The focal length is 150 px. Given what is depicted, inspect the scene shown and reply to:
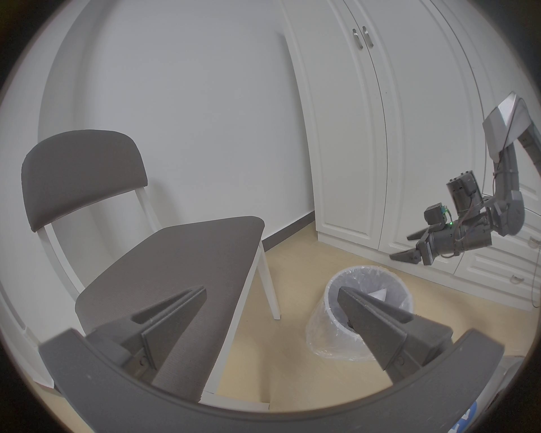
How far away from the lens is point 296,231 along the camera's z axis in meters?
1.114

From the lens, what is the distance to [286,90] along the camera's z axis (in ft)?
2.588

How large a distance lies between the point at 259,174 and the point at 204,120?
15.94 inches

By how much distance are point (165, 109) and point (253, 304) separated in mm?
946

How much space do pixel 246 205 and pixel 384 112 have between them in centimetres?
78.1

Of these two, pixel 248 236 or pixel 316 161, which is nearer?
pixel 248 236

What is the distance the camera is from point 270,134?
799mm

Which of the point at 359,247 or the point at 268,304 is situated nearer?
the point at 268,304

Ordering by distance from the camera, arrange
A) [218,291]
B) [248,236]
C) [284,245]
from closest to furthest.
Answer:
1. [218,291]
2. [248,236]
3. [284,245]

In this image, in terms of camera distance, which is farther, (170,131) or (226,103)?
(226,103)

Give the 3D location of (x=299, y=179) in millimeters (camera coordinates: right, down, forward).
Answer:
(203, -270, 1024)

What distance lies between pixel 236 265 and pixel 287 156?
2.834ft

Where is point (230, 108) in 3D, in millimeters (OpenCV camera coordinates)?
(-207, -545, 620)

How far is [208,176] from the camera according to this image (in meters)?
0.644

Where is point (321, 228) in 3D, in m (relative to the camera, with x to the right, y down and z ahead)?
(0.317, 0.078, 0.888)

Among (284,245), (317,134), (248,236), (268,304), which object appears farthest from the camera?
(284,245)

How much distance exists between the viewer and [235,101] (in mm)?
625

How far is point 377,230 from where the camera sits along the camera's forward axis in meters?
0.597

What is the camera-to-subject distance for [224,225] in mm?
342

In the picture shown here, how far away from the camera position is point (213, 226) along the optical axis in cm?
34.7

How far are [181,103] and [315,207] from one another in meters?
0.893

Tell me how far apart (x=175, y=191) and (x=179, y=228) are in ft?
0.927

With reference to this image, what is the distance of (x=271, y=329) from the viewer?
1.535 feet
